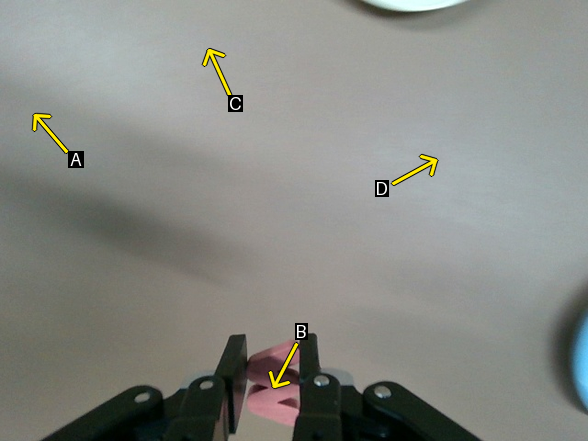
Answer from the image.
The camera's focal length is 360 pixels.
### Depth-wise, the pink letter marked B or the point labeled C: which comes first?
the pink letter marked B

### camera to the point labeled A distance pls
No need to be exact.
341 mm

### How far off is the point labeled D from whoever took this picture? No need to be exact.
355 mm

